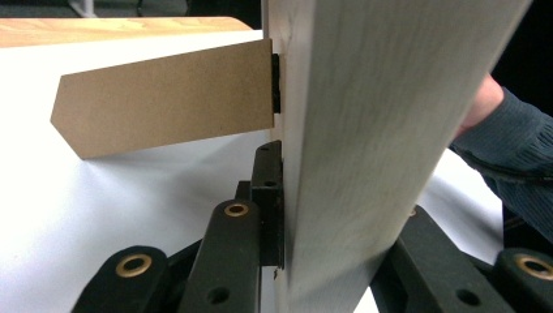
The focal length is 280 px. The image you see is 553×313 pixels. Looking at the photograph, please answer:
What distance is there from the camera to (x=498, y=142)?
25.9 cm

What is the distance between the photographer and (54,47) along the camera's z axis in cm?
29.0

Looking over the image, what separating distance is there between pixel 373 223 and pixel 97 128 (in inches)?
7.78

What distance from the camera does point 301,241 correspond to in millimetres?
62

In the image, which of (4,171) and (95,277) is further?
(4,171)

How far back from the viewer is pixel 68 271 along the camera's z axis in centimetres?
15.8

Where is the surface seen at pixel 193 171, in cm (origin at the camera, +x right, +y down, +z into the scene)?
(-7.1, 1.3, 24.2)

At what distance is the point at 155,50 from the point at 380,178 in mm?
378

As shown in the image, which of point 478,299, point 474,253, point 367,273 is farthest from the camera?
point 474,253

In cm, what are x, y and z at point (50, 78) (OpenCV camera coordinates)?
(-20.7, -7.1, 25.7)

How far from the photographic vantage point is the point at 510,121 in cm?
25.0

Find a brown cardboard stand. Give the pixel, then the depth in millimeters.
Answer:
(163, 98), 175 millimeters

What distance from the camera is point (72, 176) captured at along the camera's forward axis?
198 millimetres

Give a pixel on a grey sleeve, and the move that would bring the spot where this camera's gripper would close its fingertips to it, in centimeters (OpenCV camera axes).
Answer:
[505, 157], offset (20.4, -0.7, 14.8)

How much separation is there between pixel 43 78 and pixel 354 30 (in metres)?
0.316

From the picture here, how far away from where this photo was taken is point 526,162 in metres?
0.255

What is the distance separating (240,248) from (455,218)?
1.190ft

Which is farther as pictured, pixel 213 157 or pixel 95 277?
pixel 213 157

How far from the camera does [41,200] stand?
179 millimetres
